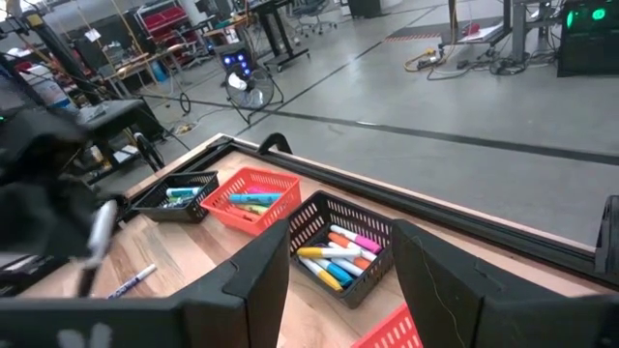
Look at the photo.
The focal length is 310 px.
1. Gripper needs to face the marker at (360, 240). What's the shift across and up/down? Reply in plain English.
Adjust 5.4cm to the right and 16.7cm down.
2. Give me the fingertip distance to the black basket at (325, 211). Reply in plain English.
About 35.3cm straight-line.
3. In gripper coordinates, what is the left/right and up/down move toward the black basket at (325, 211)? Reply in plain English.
Move 1.1cm to the right and 15.5cm down.
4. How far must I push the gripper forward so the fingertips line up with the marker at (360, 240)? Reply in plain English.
Estimated 25.8cm.
